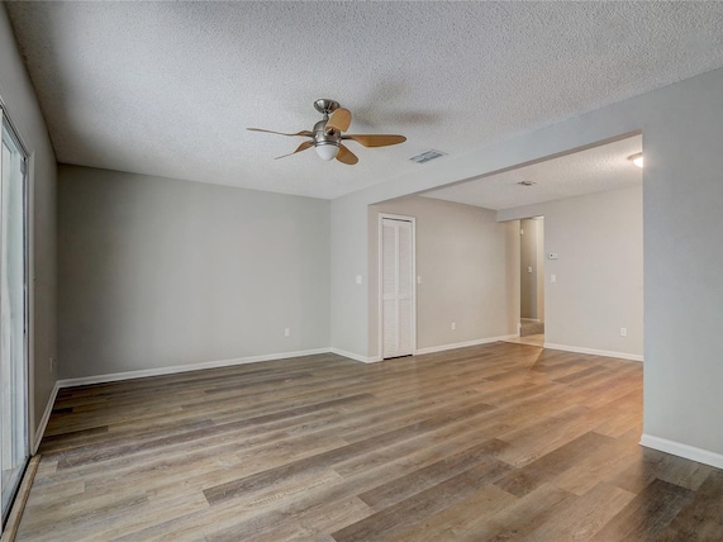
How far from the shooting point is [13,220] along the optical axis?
2.54 m

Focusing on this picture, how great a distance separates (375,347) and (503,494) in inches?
139

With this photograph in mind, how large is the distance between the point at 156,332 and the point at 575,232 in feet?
20.9

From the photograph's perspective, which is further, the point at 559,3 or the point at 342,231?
the point at 342,231

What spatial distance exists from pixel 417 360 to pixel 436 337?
808mm

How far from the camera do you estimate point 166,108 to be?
296 cm

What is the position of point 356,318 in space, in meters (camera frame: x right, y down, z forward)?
(-0.07, 0.72, 5.73)

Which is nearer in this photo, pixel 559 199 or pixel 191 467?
pixel 191 467

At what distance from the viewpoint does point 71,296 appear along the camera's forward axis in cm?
445

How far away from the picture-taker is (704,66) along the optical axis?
7.49ft

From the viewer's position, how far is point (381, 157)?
4.08m

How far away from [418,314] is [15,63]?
514cm

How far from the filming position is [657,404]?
2553 mm

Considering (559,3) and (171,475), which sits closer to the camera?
(559,3)

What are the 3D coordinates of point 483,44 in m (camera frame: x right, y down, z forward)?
(0.69, -1.29, 2.12)

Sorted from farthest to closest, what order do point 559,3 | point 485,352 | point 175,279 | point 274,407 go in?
point 485,352 > point 175,279 > point 274,407 > point 559,3

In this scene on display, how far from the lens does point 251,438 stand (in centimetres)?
289

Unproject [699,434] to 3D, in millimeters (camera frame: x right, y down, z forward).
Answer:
(2199, 1065, 2368)

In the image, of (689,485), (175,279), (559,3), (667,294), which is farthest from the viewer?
(175,279)

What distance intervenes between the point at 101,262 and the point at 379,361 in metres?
3.74

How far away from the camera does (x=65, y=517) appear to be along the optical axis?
6.50 feet

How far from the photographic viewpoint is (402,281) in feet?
19.3

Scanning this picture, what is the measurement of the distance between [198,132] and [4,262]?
184 centimetres
